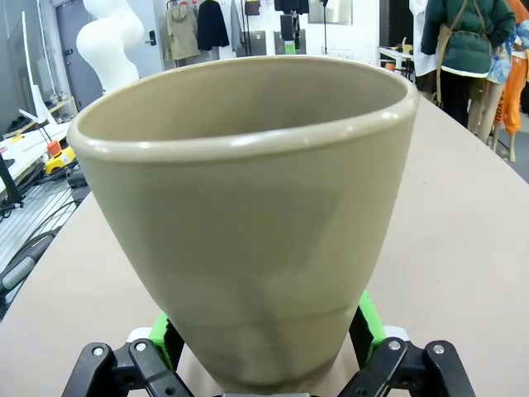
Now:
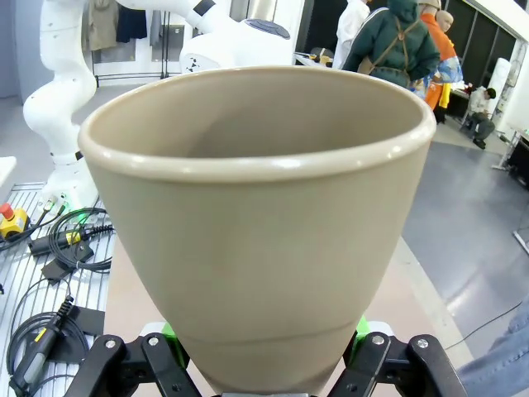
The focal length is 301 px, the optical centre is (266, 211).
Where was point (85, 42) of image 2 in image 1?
[167, 52]
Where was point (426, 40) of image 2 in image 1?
[497, 0]
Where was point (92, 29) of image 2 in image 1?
[173, 39]
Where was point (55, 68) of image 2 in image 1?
[105, 6]
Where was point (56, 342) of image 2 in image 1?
hidden
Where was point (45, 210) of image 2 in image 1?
hidden
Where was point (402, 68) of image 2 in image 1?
[480, 31]
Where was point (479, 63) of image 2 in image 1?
out of view
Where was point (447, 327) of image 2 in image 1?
out of view
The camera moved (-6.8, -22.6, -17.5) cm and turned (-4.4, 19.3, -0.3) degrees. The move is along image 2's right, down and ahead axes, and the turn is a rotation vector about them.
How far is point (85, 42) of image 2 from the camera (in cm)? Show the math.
Match in image 1: (167, 52)
Lens distortion: too large to triangulate
Depth ≈ 270.1 cm
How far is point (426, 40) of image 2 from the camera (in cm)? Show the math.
Match in image 1: (497, 0)
Lens distortion: too large to triangulate
Depth ≈ 147.8 cm
